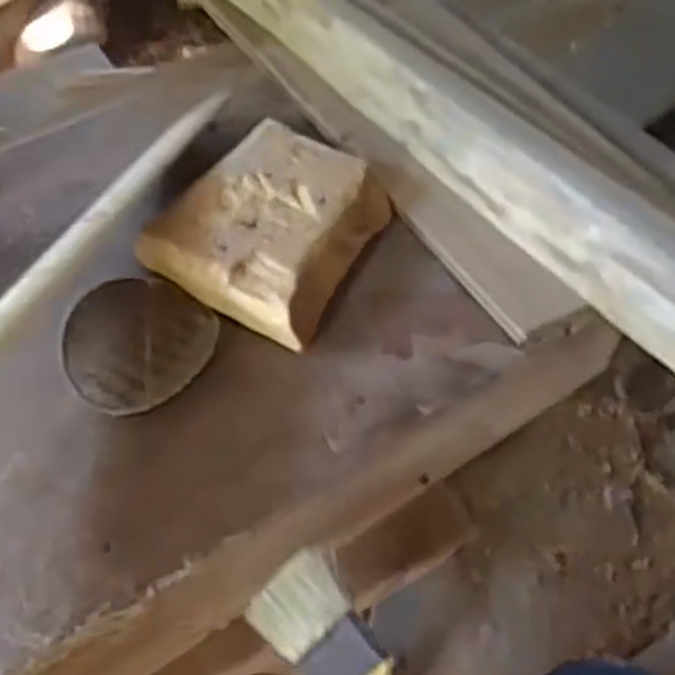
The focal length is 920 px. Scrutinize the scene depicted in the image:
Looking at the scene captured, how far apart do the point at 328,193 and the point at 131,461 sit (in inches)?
7.75

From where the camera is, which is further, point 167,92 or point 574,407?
point 574,407

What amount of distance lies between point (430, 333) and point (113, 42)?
1.541 metres

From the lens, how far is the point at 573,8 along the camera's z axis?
183.3 centimetres

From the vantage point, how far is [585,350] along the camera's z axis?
1.945 ft

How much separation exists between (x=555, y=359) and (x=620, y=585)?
0.775 m

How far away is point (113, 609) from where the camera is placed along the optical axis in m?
0.436

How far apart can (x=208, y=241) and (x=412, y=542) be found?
0.727 feet

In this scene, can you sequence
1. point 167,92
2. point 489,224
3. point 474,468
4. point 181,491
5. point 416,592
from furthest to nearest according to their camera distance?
1. point 474,468
2. point 416,592
3. point 167,92
4. point 489,224
5. point 181,491

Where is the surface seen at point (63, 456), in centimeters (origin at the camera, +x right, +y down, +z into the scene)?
(-14.5, 6.2, 47.5)

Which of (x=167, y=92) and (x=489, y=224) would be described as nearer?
(x=489, y=224)

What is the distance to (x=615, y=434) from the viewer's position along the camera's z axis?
4.494 ft

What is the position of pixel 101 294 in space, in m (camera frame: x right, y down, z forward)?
(-0.143, -0.026, 0.540)

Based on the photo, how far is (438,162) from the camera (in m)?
0.588

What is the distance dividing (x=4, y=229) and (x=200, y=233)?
0.485ft

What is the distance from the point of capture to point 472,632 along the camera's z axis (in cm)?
118.5

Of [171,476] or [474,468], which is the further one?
[474,468]

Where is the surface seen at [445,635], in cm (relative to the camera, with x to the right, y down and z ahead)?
(12.9, 36.7, 118.1)

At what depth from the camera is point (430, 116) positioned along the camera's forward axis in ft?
1.920

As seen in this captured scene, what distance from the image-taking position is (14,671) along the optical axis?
0.418 metres

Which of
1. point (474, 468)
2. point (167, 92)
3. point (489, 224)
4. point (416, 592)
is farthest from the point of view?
point (474, 468)

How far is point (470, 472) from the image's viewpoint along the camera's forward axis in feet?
4.449

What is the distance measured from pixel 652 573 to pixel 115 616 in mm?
969
